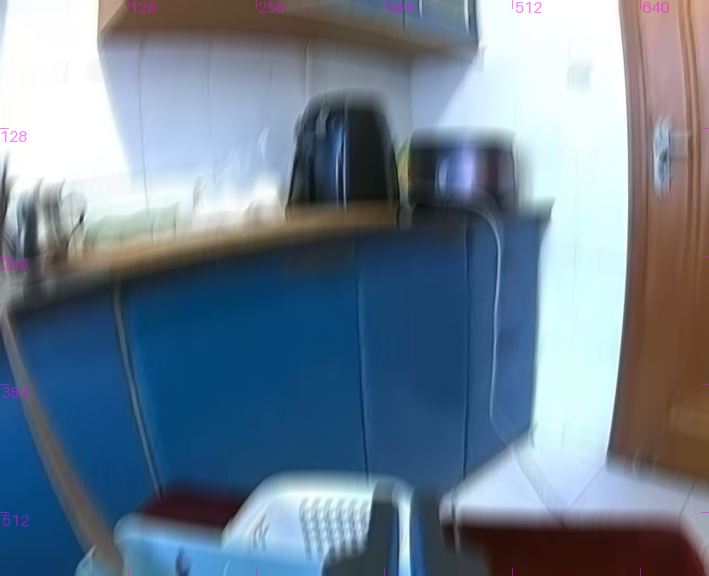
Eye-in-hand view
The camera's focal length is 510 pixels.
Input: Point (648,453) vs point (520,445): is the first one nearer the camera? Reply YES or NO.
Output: YES
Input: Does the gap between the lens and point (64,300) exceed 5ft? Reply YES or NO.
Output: NO
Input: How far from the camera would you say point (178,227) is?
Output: 4.0ft
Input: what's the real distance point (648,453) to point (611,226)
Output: 2.3ft
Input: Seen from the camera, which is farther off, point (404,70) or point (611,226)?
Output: point (404,70)
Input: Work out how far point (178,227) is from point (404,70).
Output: 3.4ft
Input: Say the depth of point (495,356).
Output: 4.6ft
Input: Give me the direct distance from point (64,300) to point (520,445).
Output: 4.8ft
